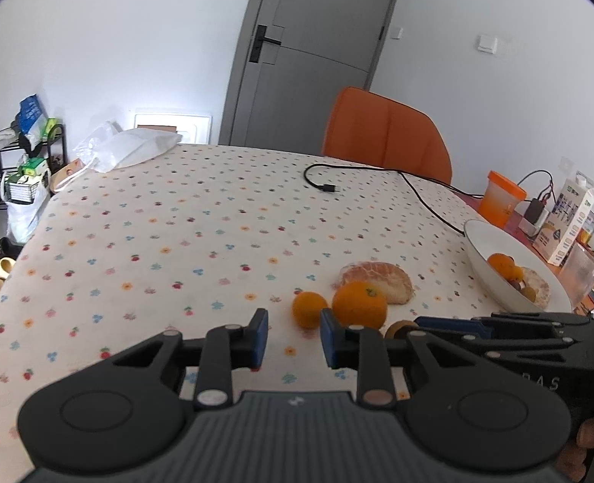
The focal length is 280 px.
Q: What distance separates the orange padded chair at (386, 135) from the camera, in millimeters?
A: 803 mm or so.
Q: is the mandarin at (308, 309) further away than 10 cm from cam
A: Yes.
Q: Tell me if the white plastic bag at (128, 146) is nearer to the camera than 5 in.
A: No.
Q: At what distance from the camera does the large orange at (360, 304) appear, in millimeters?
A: About 177 mm from the camera.
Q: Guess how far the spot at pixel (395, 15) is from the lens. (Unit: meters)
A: Maybe 1.312 m.
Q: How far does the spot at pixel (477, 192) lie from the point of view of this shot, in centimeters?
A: 99.5 cm, roughly.
